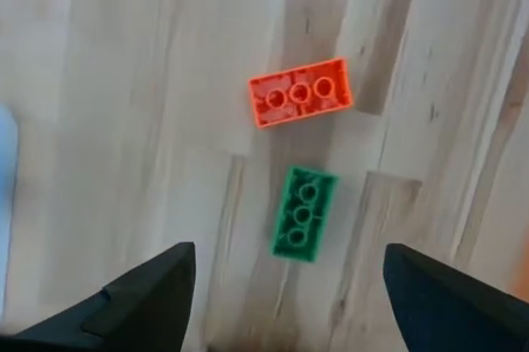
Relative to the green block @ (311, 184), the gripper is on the left.
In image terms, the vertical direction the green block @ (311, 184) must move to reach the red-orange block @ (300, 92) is up.
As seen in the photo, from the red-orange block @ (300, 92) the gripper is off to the left.
